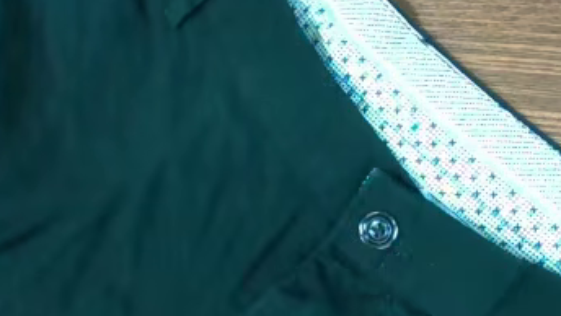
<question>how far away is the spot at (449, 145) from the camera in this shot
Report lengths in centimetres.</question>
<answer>20.4 cm</answer>
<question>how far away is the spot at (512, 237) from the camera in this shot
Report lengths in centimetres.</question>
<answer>19.6 cm</answer>
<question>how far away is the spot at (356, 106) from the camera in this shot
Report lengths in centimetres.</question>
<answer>21.9 cm</answer>
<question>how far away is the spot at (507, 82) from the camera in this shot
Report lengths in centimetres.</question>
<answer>19.8 cm</answer>
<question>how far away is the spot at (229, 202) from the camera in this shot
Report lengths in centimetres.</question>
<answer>23.9 cm</answer>
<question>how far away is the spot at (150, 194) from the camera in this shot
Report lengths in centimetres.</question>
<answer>25.3 cm</answer>
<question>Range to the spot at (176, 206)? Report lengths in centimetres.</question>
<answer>24.8 cm</answer>
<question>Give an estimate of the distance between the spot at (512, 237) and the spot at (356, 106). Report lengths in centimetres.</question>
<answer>8.2 cm</answer>
